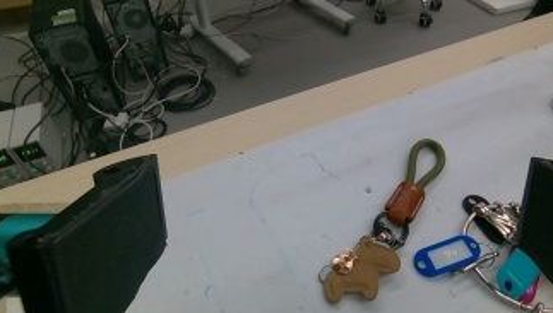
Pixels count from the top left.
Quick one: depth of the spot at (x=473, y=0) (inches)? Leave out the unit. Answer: 75.0
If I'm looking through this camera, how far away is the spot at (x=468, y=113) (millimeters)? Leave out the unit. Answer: 371
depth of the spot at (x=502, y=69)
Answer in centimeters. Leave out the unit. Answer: 42.1
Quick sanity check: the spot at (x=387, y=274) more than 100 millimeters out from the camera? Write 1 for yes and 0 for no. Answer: 1
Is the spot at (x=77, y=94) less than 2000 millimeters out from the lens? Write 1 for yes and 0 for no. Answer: 1
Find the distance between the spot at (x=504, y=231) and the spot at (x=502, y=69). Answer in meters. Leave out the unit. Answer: 0.245
